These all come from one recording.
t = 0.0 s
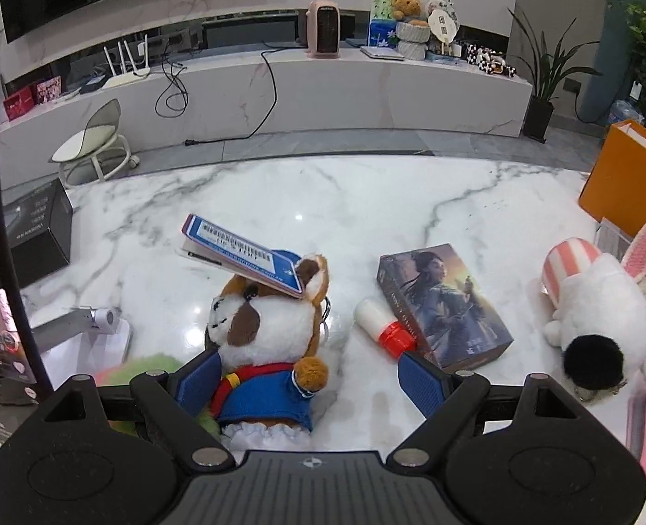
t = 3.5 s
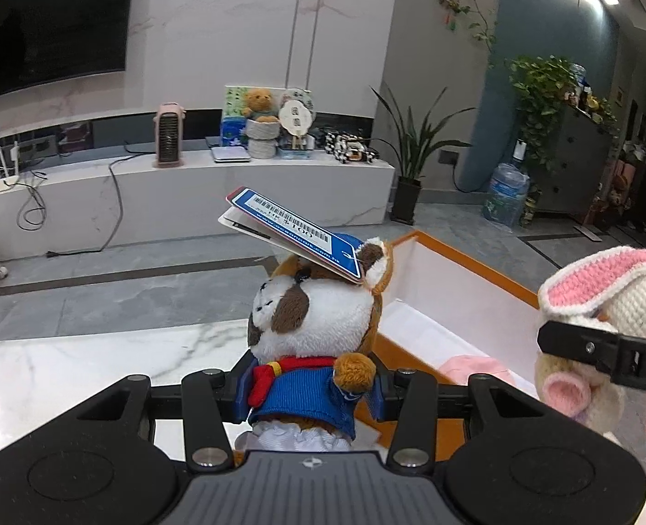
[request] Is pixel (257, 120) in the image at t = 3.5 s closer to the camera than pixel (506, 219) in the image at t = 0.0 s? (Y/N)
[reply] N
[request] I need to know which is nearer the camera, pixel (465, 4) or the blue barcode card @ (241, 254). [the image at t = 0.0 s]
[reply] blue barcode card @ (241, 254)
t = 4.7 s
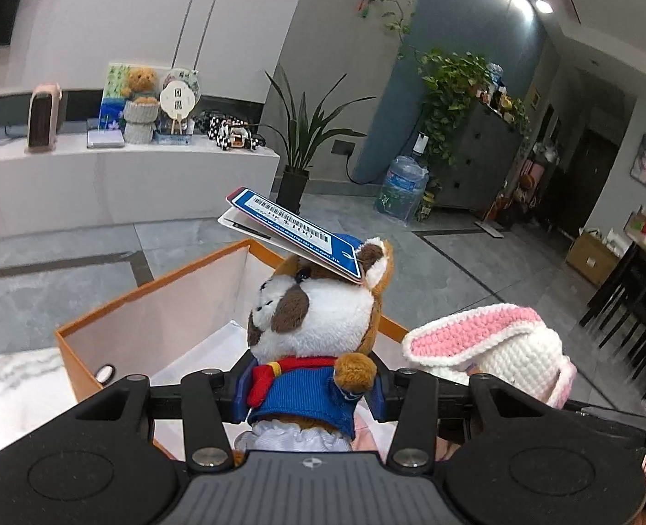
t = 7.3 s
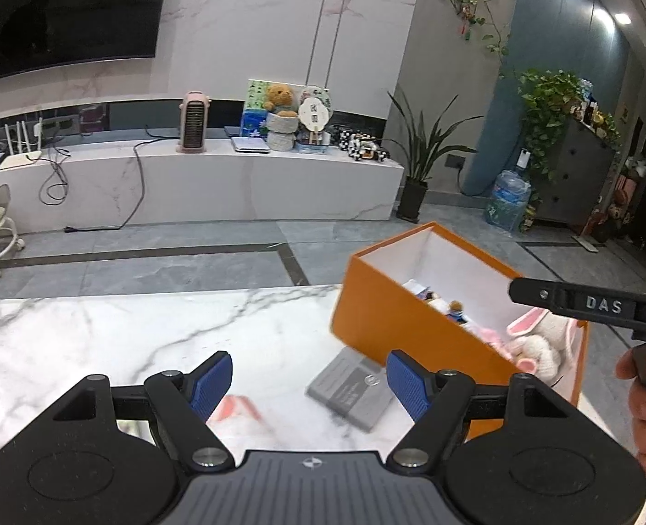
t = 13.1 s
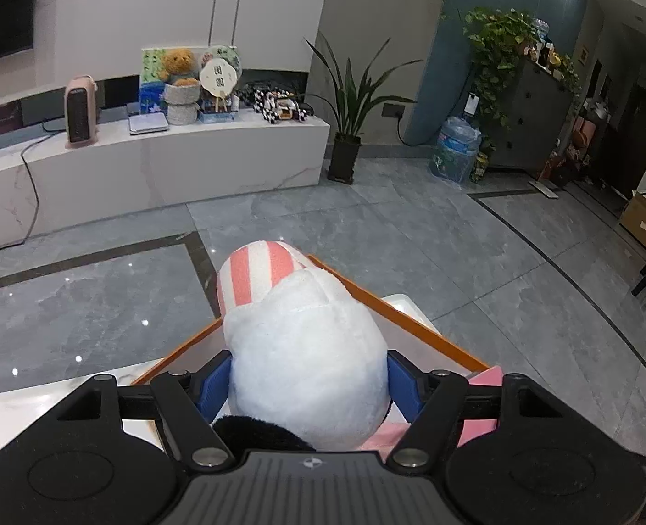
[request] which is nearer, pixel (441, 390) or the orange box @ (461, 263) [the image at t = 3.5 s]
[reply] pixel (441, 390)
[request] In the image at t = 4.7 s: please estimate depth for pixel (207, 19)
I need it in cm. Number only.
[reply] 111.7
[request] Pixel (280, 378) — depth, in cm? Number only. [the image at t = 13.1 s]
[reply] 11.1
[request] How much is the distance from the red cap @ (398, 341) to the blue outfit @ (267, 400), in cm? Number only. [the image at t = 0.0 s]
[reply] 9.1
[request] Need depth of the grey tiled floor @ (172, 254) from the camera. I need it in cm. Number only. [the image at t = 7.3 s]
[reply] 118.9
